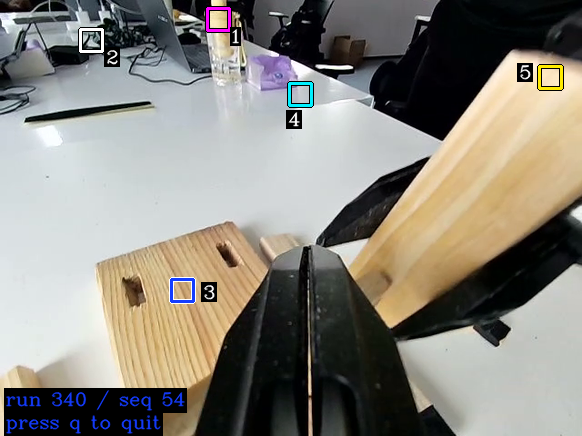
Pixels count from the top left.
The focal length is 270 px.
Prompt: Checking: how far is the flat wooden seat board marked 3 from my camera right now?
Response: ~0.243 m

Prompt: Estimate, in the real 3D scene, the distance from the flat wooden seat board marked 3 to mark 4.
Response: ~0.663 m

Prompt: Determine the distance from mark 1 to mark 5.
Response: ~0.781 m

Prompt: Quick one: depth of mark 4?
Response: ~0.739 m

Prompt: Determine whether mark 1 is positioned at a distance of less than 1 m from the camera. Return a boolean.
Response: true

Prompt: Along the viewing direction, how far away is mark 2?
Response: ~0.913 m

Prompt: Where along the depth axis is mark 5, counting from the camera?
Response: ~0.069 m

